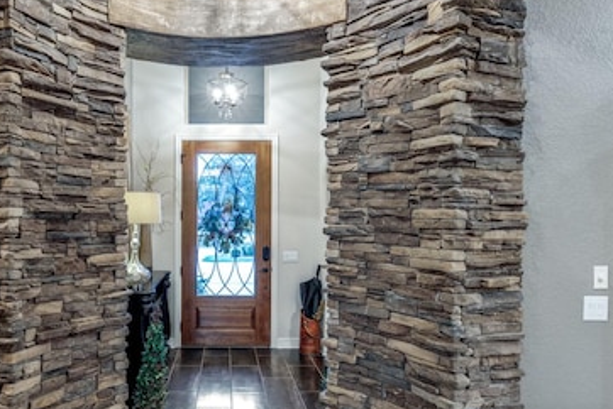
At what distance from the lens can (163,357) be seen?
2.56m

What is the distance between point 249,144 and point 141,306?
7.60 feet

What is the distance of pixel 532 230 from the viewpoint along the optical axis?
216 cm

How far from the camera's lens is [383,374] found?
2.12 meters

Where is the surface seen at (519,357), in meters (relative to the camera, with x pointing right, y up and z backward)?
(0.89, -0.68, -2.05)

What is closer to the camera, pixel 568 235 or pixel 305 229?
pixel 568 235

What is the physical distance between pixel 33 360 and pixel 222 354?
8.86 ft

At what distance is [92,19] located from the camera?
6.39 feet

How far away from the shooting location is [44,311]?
1.70m

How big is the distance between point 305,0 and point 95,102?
47.6 inches

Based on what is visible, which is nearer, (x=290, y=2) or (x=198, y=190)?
(x=290, y=2)

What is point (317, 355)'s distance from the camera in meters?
4.32

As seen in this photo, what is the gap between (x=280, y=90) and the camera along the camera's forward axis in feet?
15.1

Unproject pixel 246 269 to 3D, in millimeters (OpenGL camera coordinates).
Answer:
(-692, -716, -4495)

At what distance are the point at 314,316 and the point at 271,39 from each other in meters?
2.87

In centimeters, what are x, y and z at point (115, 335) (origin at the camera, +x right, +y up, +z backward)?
(-101, -70, -202)

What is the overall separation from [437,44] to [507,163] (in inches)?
23.5

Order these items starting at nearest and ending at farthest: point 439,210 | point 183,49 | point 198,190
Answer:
point 439,210
point 183,49
point 198,190

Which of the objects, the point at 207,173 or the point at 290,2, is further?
the point at 207,173

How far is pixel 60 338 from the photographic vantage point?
1.77 metres

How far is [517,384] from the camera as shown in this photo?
6.72ft

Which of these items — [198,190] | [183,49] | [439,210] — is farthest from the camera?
[198,190]

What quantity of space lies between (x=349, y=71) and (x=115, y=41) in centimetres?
121
